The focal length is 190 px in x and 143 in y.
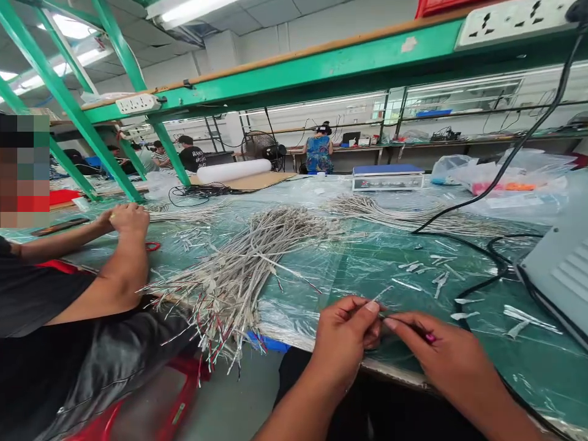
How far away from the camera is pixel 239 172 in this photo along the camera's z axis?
130.0 cm

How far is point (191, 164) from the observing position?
10.727 feet

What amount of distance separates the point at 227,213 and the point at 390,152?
343.0 cm

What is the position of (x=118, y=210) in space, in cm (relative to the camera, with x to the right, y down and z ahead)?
(-47.0, -3.7, 48.9)

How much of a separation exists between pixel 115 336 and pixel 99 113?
3.213 feet

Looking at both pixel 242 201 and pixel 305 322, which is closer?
pixel 305 322

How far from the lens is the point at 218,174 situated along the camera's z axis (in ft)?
3.997

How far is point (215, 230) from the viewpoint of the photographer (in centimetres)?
63.1

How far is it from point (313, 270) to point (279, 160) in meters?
1.550

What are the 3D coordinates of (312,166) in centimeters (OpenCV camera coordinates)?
(24.7, -99.8, 272.1)

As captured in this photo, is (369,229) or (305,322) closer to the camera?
(305,322)

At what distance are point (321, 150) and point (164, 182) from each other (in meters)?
2.062

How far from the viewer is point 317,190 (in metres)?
0.984

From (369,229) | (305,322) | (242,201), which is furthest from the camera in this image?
(242,201)

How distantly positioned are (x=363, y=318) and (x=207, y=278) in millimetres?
254

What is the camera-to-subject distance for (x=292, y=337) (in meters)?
0.285

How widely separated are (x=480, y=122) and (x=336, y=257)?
3.525 m

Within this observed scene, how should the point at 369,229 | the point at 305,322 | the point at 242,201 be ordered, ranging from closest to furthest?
the point at 305,322
the point at 369,229
the point at 242,201

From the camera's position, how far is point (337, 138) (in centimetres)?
302.2

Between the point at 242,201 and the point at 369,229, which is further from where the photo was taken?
the point at 242,201

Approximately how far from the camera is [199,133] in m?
3.871

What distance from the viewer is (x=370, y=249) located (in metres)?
0.492

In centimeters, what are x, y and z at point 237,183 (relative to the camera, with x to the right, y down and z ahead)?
(-36.4, -31.0, 121.6)
